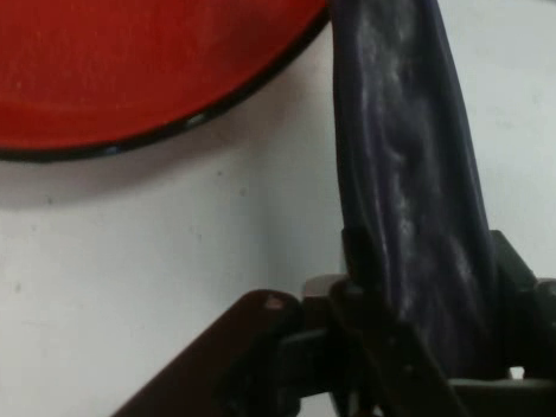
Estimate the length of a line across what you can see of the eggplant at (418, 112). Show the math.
Actual size ≈ 3.1 cm
Endpoints: (336, 129), (464, 103)
Size in pixels = √((464 − 336)² + (129 − 103)²) = 131 px
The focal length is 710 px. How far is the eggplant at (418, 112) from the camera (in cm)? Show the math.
Depth = focal length × actual size / size in pixels = 710 × 3.1 / 131 = 16.8 cm
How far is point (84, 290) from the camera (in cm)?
26.1
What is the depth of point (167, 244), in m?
0.264
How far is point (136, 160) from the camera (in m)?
0.273
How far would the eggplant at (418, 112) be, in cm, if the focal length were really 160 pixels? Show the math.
Depth = focal length × actual size / size in pixels = 160 × 3.1 / 131 = 3.8 cm
